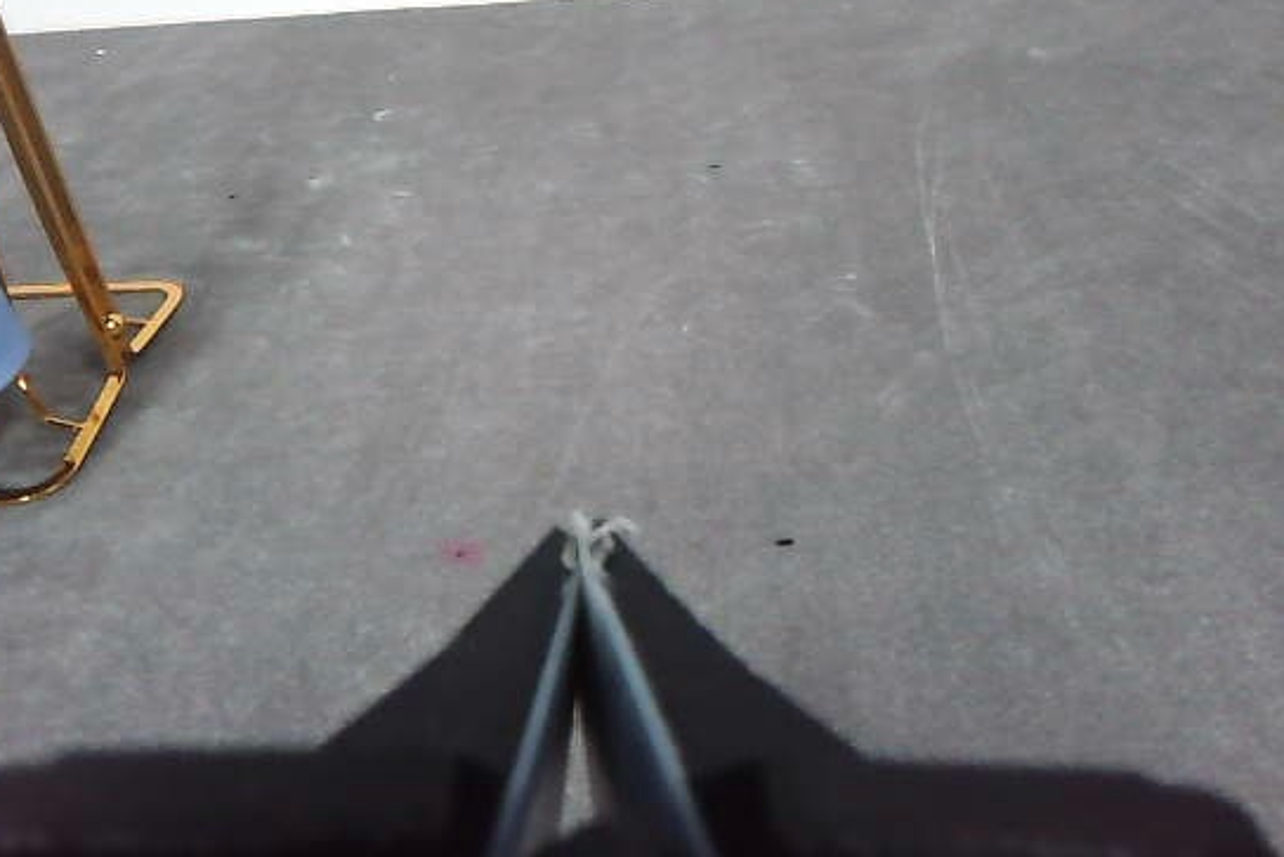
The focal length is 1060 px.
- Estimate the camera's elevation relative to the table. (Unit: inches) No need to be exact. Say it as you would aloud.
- eight inches
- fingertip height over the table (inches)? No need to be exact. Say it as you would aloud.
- five inches
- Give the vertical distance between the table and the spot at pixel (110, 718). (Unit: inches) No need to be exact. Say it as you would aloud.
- zero inches
